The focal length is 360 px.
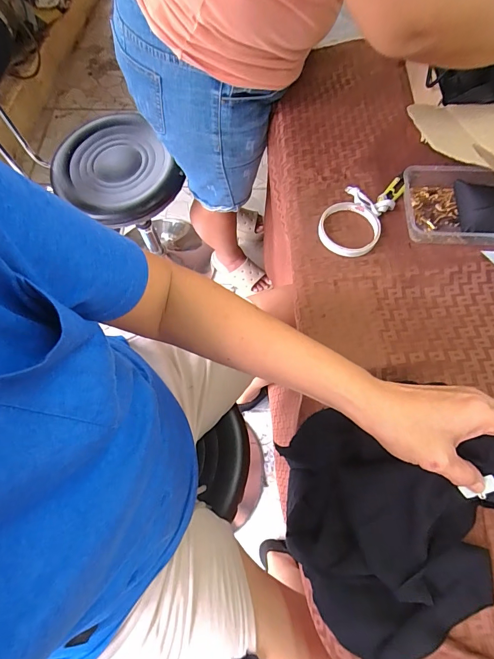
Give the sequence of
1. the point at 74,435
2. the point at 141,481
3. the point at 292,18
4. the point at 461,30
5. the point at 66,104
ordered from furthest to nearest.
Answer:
1. the point at 66,104
2. the point at 292,18
3. the point at 461,30
4. the point at 141,481
5. the point at 74,435

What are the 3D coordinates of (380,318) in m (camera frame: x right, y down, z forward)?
(0.173, -0.014, 0.469)

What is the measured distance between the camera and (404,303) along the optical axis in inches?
19.09

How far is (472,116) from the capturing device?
495mm

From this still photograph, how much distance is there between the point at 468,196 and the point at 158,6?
1.585ft

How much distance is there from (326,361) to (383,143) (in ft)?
1.490

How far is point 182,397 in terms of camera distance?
1.758 ft

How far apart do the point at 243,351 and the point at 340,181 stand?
358 mm

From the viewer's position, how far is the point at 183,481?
44.3 centimetres

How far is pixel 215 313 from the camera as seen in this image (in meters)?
0.333

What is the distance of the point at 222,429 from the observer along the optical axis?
612mm

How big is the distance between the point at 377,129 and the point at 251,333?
48.0 cm

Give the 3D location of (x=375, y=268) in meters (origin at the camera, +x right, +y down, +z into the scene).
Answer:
(0.174, -0.082, 0.491)

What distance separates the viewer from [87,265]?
0.886 feet

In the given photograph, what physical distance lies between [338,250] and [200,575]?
0.462m

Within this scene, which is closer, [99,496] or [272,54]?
[99,496]

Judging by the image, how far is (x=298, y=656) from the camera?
0.440m

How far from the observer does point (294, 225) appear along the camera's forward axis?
1.728ft

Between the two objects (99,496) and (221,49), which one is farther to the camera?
(221,49)

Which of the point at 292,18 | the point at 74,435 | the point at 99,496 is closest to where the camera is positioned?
the point at 74,435

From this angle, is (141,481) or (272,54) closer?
(141,481)

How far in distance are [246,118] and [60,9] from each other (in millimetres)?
1615

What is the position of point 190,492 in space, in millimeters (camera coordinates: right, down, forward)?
(-72, 208, 462)
